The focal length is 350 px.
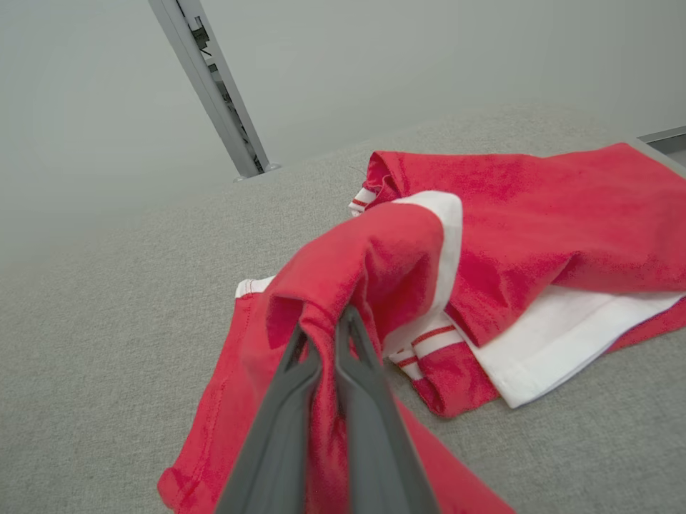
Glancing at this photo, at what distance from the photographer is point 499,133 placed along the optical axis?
0.353 meters

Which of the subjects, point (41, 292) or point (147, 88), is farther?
point (147, 88)

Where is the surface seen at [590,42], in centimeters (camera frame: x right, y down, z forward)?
(42.2, -36.6, 60.1)

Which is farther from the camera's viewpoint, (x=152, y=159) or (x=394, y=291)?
(x=152, y=159)

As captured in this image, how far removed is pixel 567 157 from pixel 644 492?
0.678 ft

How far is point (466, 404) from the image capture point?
0.164 meters

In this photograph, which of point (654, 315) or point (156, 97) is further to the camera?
point (156, 97)

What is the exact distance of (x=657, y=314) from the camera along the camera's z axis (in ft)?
0.544

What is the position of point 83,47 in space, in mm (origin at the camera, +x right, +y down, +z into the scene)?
(-408, -331, 513)

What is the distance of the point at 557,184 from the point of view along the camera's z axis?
0.229 metres

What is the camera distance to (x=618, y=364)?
0.166m

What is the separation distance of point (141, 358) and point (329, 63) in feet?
1.799

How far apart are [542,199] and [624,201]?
0.133ft

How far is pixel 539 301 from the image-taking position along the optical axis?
0.178 metres

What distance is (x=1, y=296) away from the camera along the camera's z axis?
0.367 m

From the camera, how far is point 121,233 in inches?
15.73

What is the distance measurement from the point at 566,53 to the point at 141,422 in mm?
795

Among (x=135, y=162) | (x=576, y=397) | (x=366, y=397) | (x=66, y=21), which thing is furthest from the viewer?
(x=135, y=162)

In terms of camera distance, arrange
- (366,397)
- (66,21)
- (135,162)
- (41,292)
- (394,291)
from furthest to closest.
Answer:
(135,162) > (66,21) > (41,292) > (394,291) > (366,397)

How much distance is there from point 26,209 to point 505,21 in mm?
960

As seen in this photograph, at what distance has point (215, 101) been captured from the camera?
0.607 m

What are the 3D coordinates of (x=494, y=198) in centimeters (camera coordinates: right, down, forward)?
(9.7, -3.7, 22.9)

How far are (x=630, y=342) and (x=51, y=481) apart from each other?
32.0 centimetres
